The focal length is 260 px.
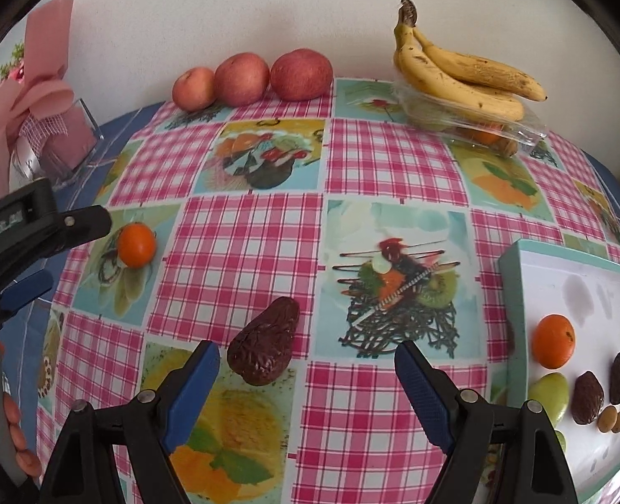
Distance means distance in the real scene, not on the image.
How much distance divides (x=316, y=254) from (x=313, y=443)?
12.3 cm

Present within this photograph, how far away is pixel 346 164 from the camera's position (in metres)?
0.21

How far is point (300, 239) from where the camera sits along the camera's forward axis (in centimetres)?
18.3

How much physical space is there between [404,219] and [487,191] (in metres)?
0.10

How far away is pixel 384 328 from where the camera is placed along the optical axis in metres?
0.15

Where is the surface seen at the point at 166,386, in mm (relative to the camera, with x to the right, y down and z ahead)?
(-50, 45, 69)

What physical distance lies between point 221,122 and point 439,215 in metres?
0.26

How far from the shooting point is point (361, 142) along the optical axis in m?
0.23

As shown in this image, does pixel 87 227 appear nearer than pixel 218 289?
Yes

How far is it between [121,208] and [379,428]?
30.5cm

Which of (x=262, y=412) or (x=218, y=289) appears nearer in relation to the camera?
(x=262, y=412)

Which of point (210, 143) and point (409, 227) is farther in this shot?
point (210, 143)

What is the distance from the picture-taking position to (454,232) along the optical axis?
0.18m

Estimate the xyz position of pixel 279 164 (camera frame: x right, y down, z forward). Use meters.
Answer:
(-0.027, -0.077, 0.218)

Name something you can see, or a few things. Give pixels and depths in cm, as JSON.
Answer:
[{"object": "avocado", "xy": [265, 343], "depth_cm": 12.5}]

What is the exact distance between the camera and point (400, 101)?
0.734 ft

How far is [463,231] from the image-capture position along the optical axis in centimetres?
17.6

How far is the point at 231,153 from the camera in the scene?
23.2cm
